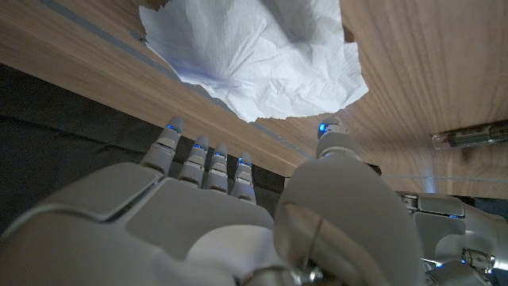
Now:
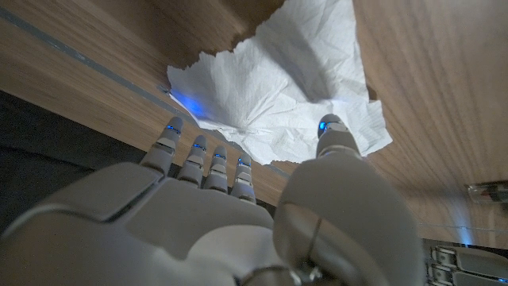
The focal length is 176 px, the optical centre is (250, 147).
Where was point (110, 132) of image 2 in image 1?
[87, 92]
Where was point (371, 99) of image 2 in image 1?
[348, 41]
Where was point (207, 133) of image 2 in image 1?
[190, 90]
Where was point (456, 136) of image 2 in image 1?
[425, 82]
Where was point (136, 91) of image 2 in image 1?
[109, 40]
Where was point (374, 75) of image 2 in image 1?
[351, 14]
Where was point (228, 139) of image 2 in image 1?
[211, 95]
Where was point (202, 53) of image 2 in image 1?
out of view
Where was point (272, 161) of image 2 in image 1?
[257, 119]
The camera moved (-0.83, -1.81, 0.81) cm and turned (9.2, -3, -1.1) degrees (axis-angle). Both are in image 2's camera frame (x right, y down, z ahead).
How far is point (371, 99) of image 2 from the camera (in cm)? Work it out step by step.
In image 1: (348, 41)
Lens distortion: small, but non-square pixels can throw off triangulation
Depth by eye ≈ 14.6 cm
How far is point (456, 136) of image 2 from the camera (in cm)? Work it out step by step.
In image 1: (425, 82)
Lens distortion: small, but non-square pixels can throw off triangulation
Depth by eye ≈ 16.0 cm
